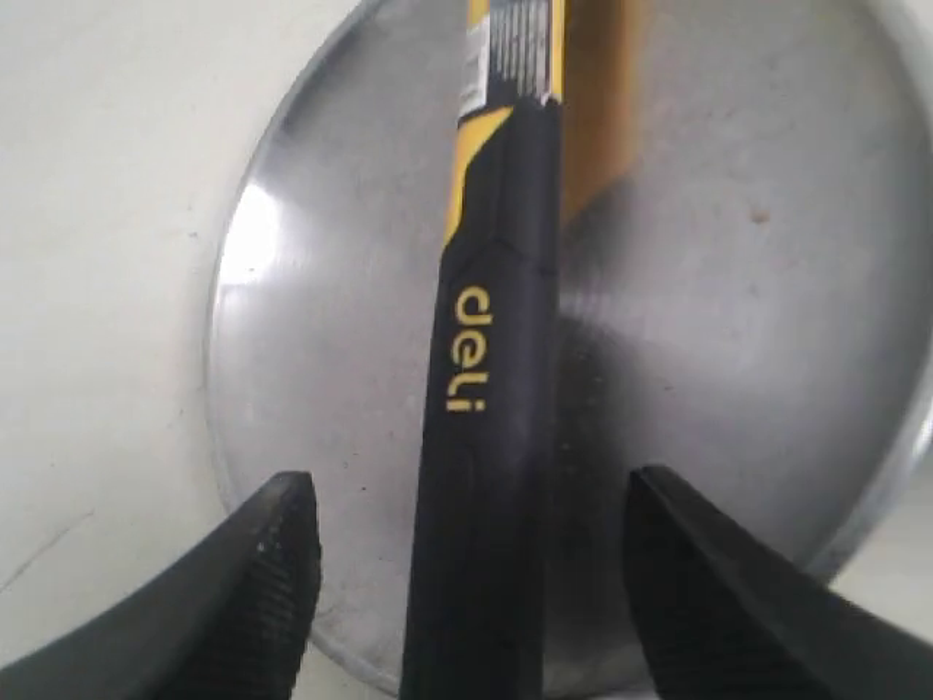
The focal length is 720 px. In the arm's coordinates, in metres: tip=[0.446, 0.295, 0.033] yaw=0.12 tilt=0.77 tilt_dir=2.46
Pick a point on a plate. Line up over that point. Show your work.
Plate: at (699, 293)
Where the gripper would land: (473, 525)
Gap right in the image ≈ 0.021 m
Gap up in the image ≈ 0.049 m
Image right, in the arm's axes = (cos(yaw), sin(yaw)) = (cos(0.12), sin(0.12)) = (0.993, 0.120)
Image up, in the arm's axes = (-sin(yaw), cos(yaw)) = (-0.120, 0.993)
Move = gap right × image right + gap up × image up = 0.021 × (0.993, 0.120) + 0.049 × (-0.120, 0.993) = (0.015, 0.051) m
New position = tip + move = (0.446, 0.295) + (0.015, 0.051) = (0.461, 0.346) m
Distance to move = √(0.015² + 0.051²) = 0.053 m
Lined up already (within 0.02 m)? 0.053 ≥ 0.02, so no
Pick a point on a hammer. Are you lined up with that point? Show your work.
Hammer: at (490, 439)
Where the gripper would land: (473, 525)
Gap right in the image ≈ 0.009 m
Gap up in the image ≈ 0.013 m
Image right, in the arm's axes = (cos(yaw), sin(yaw)) = (cos(0.12), sin(0.12)) = (0.993, 0.120)
Image up, in the arm's axes = (-sin(yaw), cos(yaw)) = (-0.120, 0.993)
Move = gap right × image right + gap up × image up = 0.009 × (0.993, 0.120) + 0.013 × (-0.120, 0.993) = (0.007, 0.014) m
New position = tip + move = (0.446, 0.295) + (0.007, 0.014) = (0.453, 0.309) m
Distance to move = √(0.007² + 0.014²) = 0.016 m
Lined up (within 0.02 m)? 0.016 < 0.02, so yes
